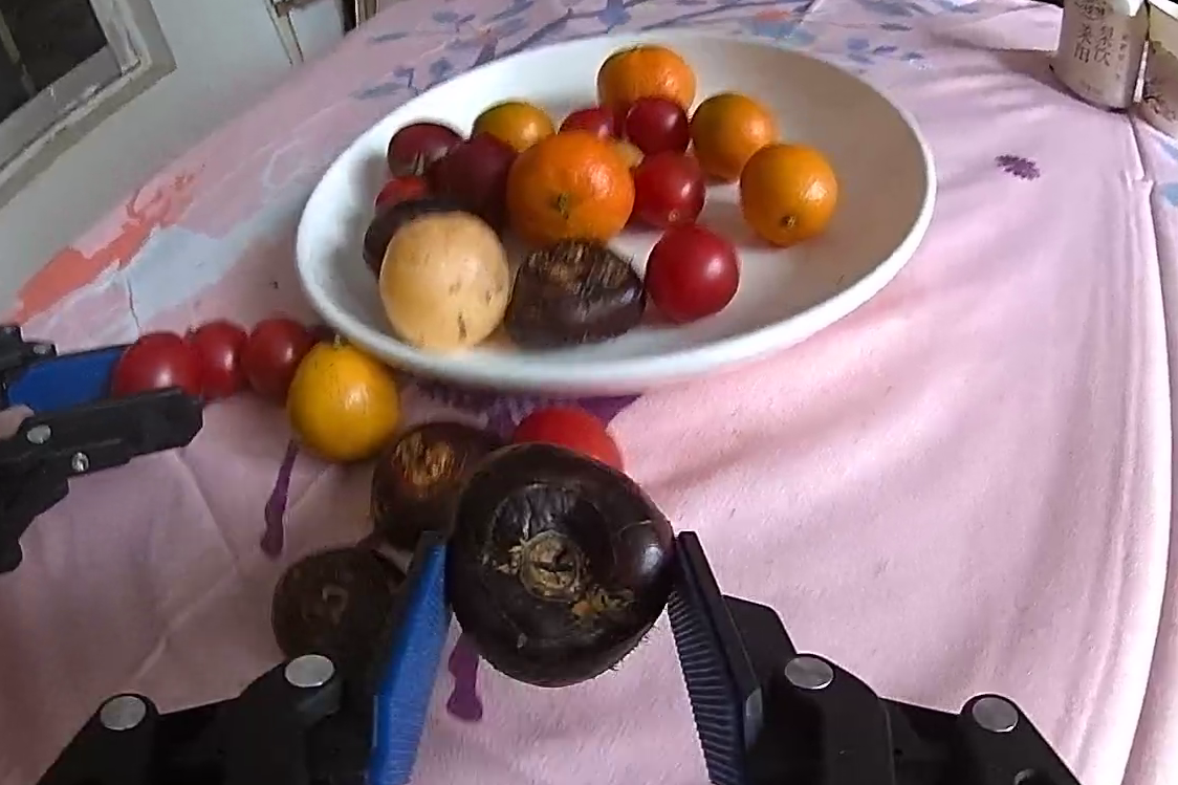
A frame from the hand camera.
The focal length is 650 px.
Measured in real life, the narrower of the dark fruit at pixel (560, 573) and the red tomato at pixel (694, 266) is the red tomato.
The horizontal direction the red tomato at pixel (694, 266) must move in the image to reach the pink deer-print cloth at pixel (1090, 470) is right.
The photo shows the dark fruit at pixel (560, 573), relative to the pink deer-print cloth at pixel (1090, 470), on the left.
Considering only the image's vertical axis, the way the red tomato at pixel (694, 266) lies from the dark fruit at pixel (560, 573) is up.
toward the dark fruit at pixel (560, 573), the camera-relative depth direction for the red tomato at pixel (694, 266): closer
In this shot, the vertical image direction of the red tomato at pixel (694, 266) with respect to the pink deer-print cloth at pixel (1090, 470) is up.
